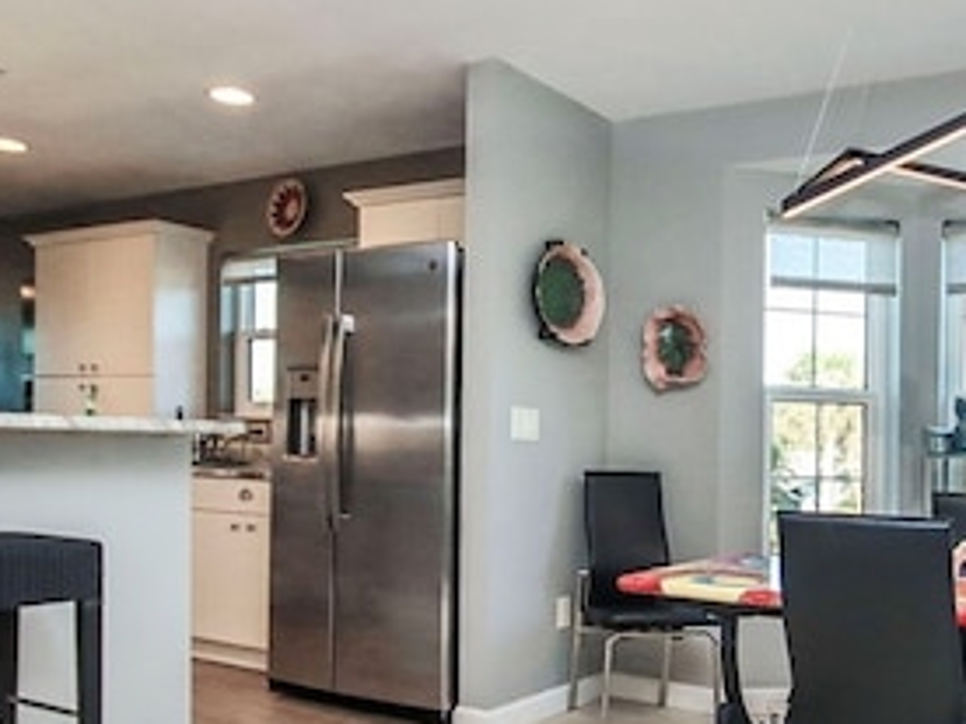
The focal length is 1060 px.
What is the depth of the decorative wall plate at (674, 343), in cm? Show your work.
Edges: (674, 304), (674, 391)
Actual span ~ 35.9 cm
Span in pixels = 391 - 304 = 87 px
Depth = focal length * actual span / span in pixels = 1060 * 35.9 / 87 = 437.4 cm
